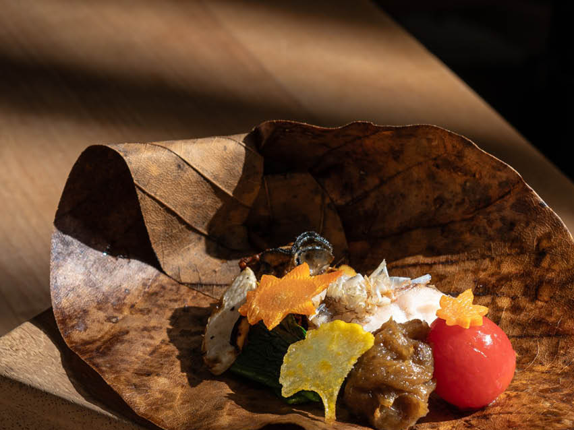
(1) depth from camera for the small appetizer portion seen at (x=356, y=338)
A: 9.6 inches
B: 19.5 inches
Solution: B
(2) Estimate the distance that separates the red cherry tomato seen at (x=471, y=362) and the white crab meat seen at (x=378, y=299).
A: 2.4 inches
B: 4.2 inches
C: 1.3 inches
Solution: C
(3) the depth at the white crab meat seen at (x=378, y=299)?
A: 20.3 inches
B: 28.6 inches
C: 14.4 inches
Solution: A
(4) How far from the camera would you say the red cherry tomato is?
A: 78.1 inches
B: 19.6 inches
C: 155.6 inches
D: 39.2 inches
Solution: B
